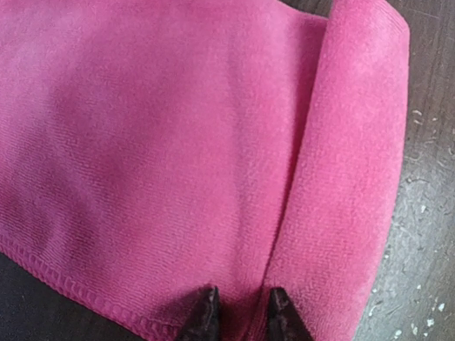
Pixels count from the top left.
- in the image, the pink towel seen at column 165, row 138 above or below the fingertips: above
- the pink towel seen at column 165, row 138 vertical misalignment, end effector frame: 0.048 metres up
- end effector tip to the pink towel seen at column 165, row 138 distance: 0.064 metres
